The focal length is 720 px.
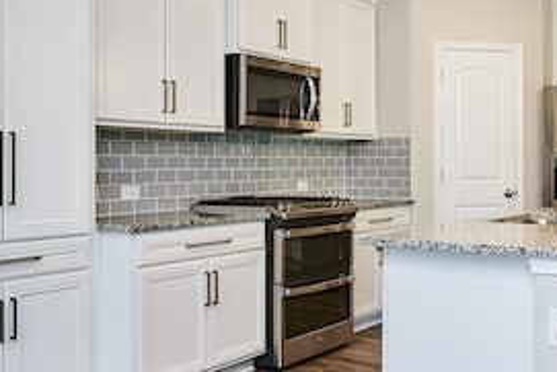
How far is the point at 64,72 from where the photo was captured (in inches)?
125

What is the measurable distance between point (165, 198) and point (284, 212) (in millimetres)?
709

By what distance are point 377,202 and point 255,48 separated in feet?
4.69

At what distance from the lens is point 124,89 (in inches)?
142

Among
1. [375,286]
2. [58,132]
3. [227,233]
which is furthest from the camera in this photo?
[375,286]

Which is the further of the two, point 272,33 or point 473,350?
point 272,33

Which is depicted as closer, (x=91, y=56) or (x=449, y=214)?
(x=91, y=56)

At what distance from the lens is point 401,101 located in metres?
5.33

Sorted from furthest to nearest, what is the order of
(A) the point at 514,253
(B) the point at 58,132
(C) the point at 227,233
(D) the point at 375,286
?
(D) the point at 375,286 > (C) the point at 227,233 > (B) the point at 58,132 > (A) the point at 514,253

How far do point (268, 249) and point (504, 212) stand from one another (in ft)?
7.21

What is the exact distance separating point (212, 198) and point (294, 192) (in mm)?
864

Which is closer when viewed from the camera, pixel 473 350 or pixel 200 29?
pixel 473 350

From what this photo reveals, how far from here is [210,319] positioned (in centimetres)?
367

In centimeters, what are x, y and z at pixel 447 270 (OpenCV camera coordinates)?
(59, 30, 247)

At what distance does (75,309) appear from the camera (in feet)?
10.6

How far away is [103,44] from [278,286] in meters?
1.54

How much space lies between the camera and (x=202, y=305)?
11.9 feet

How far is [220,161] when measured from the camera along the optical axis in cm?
456

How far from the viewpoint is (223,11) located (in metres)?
4.14

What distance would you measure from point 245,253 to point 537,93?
9.40ft

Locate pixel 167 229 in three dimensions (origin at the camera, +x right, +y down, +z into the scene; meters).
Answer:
(-0.51, 0.20, 3.44)

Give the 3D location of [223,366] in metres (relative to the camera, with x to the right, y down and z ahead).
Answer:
(-0.28, 0.94, 3.75)

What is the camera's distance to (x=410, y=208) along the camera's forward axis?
5273 mm
